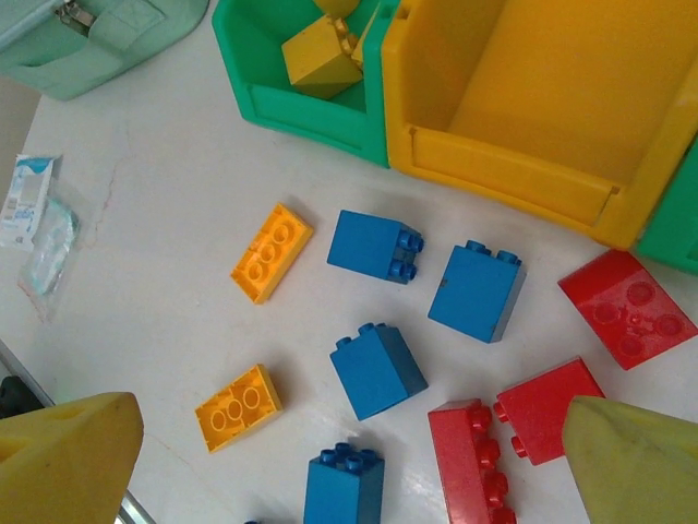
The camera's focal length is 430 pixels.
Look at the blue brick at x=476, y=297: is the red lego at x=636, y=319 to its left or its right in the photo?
right
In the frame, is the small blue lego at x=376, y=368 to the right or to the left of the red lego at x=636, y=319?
left
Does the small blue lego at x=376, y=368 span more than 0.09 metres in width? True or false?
false
